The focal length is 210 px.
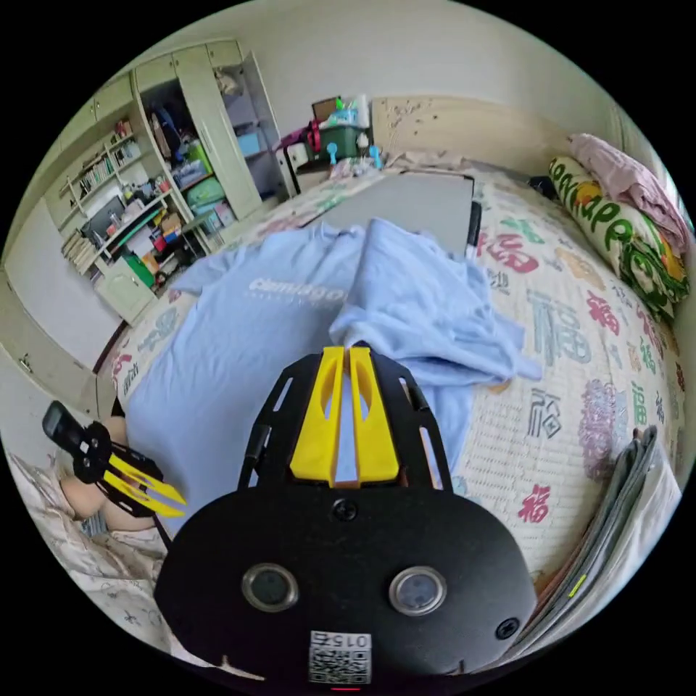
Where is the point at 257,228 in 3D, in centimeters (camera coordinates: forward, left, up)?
(152.2, 82.3, 113.5)

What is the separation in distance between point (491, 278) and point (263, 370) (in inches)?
37.38

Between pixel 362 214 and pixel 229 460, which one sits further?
pixel 362 214

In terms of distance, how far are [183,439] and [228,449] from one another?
0.226 meters

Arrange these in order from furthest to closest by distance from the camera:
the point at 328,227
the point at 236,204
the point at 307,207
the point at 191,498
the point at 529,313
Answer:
the point at 236,204 > the point at 307,207 > the point at 328,227 > the point at 529,313 > the point at 191,498

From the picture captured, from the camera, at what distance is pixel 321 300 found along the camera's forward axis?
729mm

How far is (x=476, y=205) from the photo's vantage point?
1.148 m

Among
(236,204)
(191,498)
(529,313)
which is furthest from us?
(236,204)

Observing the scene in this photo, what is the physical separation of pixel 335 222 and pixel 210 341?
100.5 cm

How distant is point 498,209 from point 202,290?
7.120 feet

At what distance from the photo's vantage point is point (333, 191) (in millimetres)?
1798

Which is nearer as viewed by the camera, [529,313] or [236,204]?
[529,313]

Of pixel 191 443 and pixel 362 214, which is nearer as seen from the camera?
pixel 191 443

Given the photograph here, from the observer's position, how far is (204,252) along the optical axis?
12.667ft

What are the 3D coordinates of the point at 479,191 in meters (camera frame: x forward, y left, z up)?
(1.387, -1.260, 1.597)

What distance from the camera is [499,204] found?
118.7 centimetres

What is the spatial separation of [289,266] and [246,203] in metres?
5.368

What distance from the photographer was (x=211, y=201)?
350.7cm

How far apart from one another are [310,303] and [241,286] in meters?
0.470

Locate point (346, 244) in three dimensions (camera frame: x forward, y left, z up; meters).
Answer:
(0.901, 0.014, 0.530)

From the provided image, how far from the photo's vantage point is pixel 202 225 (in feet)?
12.214

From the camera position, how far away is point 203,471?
47.4 cm

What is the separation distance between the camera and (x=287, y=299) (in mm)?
776
